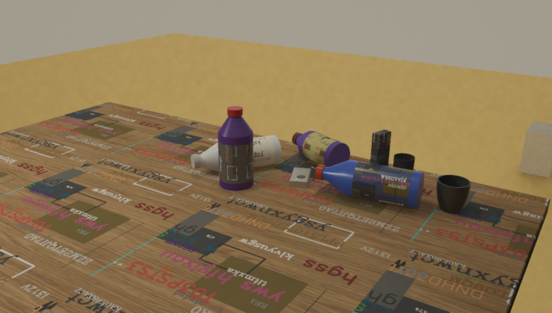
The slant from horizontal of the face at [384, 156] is 90°.
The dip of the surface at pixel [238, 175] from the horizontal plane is 90°.
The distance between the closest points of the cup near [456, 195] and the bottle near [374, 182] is 2.5 cm.
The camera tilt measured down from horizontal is 21°.
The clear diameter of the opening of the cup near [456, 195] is 5.4 cm.
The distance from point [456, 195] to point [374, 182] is 14.5 cm.
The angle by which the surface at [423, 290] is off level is 0°.
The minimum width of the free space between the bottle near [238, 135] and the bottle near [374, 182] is 12.5 cm.
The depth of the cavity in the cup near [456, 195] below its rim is 5.2 cm.
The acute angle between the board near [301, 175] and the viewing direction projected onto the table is 9°.
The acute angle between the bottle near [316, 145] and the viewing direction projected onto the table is 37°.
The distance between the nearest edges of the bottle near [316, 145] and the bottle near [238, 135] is 15.1 cm.
